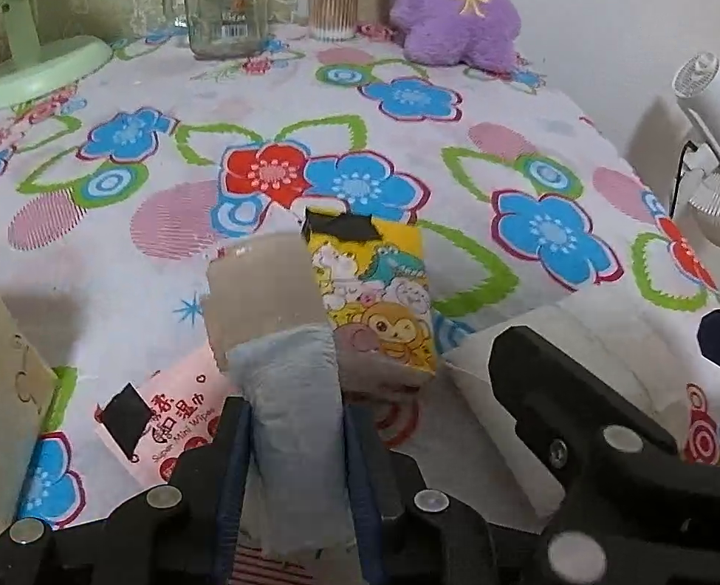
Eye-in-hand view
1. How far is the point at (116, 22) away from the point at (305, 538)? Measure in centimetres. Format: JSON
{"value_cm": 61}
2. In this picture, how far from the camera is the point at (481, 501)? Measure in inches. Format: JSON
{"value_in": 5}
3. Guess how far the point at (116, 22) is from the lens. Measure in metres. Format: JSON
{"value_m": 0.44}
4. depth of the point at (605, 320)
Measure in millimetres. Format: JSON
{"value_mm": 165}
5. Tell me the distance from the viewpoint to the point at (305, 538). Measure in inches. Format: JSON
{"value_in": 4}
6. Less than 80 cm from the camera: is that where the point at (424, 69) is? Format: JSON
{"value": true}
